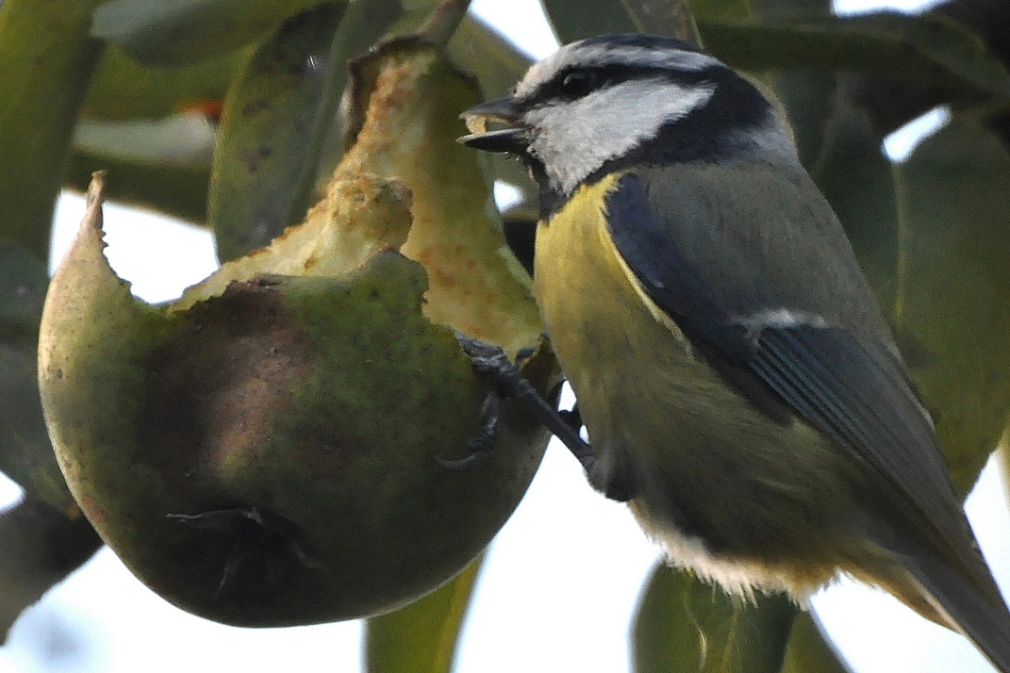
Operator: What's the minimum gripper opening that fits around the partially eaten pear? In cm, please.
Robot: 6.9
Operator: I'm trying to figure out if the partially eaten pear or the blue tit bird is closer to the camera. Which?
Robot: partially eaten pear
